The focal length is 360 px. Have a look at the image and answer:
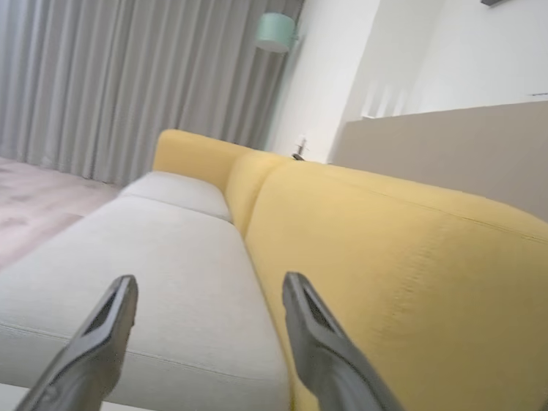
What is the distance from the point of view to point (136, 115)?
3310 mm

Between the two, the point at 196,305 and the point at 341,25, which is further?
the point at 341,25

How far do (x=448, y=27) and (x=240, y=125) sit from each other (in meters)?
2.105

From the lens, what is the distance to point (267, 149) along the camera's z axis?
11.467ft

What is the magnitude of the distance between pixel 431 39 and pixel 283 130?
127.4cm

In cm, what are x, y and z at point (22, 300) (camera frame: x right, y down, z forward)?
(-38.7, 14.2, 48.6)

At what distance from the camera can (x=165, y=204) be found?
1.428 meters

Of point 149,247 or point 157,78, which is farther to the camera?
point 157,78

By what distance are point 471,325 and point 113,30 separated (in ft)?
11.683

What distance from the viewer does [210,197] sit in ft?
6.714

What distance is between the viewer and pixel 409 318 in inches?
18.84

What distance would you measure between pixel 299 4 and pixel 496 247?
346.6cm

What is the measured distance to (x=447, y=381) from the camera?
19.26 inches

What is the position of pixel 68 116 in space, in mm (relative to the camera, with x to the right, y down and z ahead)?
(-1878, -834, 3177)

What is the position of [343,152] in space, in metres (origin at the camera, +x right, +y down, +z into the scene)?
(0.287, -0.221, 1.673)

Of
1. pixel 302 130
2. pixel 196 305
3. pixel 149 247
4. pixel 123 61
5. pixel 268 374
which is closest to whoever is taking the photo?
pixel 268 374

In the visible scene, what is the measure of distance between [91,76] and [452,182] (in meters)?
3.219

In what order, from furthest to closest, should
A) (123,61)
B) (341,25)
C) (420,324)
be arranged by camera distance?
(123,61) → (341,25) → (420,324)

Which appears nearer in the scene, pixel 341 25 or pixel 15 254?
pixel 15 254

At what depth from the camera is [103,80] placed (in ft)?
10.500

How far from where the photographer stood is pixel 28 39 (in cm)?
301.7

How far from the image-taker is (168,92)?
10.955 ft

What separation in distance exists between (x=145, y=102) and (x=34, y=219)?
5.983ft
